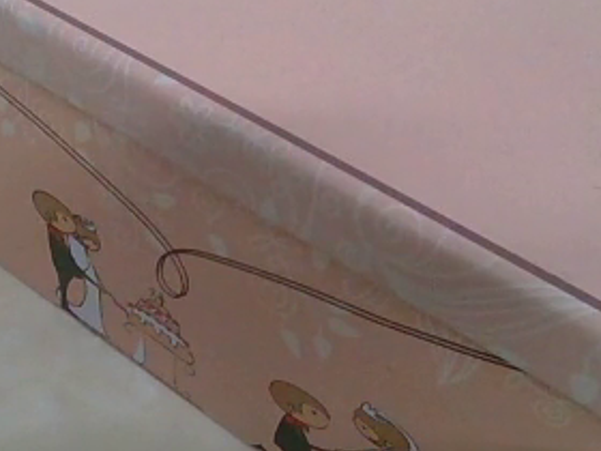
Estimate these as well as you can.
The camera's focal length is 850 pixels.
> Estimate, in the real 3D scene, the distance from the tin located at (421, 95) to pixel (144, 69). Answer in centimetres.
4.1 centimetres.
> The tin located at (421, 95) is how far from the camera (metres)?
0.126 metres.
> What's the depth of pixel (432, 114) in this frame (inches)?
4.9 inches.
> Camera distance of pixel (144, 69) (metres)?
0.125 metres.
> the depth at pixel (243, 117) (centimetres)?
11.9 centimetres.
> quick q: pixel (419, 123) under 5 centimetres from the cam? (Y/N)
N.
